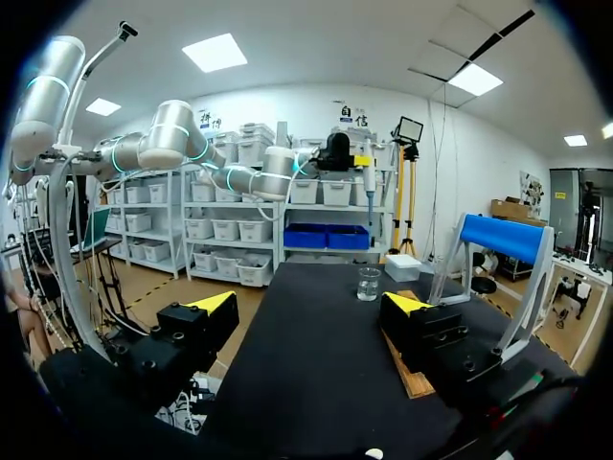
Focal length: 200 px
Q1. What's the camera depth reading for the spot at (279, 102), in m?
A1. 2.34 metres.

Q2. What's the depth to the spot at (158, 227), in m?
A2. 2.56 metres.

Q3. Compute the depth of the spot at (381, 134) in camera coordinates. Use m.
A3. 2.34 metres.

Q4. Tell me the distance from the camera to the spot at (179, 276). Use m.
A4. 2.20 metres.

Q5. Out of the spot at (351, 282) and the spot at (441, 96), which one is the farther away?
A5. The spot at (441, 96).

